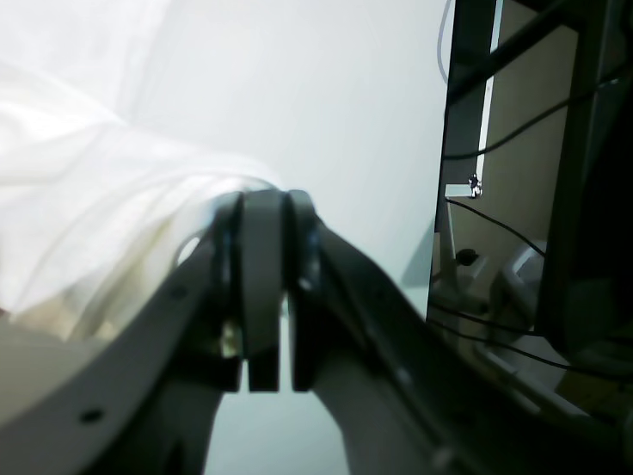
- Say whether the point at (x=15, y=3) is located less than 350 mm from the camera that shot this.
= Yep.
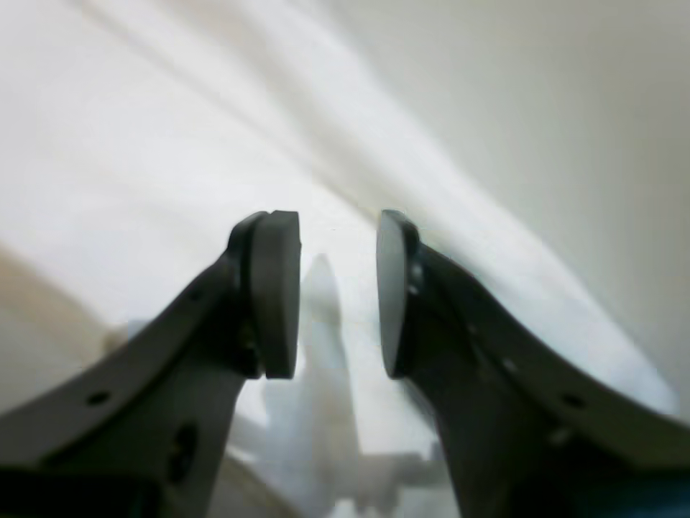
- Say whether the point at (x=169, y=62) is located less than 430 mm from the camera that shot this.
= Yep.
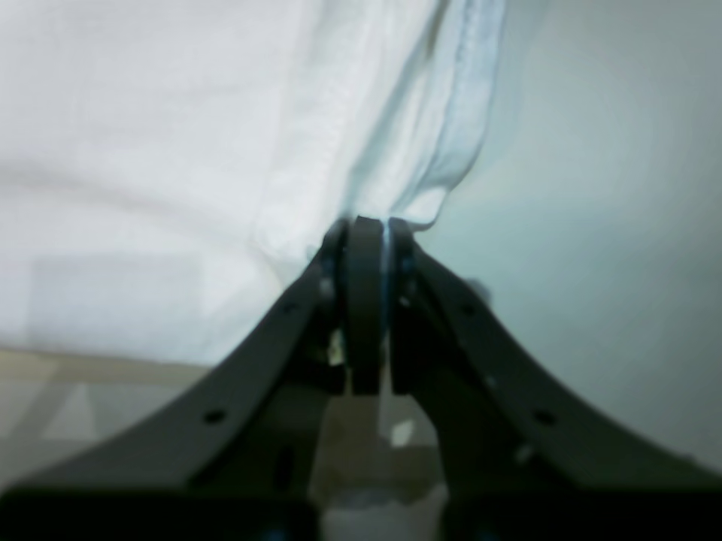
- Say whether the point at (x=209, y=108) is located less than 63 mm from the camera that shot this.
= Nope.
